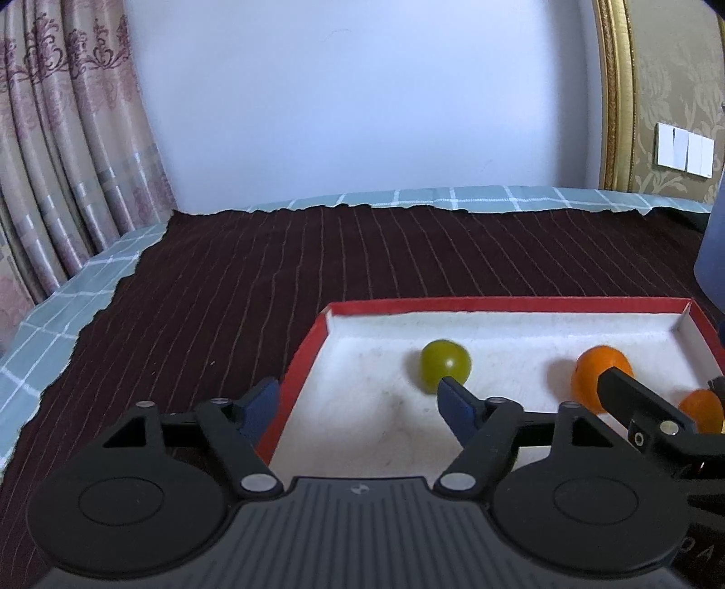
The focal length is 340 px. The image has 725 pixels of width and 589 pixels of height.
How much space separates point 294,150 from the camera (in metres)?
0.782

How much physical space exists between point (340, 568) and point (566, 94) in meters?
0.797

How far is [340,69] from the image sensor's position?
626 mm

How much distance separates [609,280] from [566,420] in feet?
0.901

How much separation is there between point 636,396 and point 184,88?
1.076 metres

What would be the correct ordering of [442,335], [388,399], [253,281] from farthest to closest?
[253,281] → [442,335] → [388,399]

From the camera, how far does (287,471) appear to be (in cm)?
17.6

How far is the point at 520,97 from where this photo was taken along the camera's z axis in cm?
55.7

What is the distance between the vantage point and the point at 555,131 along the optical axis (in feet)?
1.877

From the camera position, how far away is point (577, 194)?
45.0 cm

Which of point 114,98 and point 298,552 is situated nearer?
point 298,552

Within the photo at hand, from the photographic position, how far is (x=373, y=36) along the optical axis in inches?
22.01

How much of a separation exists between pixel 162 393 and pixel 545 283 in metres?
0.349

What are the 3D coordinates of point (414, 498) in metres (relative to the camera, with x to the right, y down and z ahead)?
(0.010, 0.036, 0.055)

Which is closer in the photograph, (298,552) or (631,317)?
(298,552)

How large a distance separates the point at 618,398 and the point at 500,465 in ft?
0.272

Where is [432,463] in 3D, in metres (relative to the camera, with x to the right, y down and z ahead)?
(0.040, 0.090, 0.170)

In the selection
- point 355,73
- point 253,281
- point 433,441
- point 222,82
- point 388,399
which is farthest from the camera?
point 222,82

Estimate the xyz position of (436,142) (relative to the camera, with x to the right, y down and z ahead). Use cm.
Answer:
(17.1, -35.4, 68.1)

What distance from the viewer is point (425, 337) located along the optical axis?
0.795 ft

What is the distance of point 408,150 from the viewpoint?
0.712 meters

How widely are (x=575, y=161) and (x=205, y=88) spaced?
37.15 inches

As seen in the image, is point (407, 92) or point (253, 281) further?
point (407, 92)
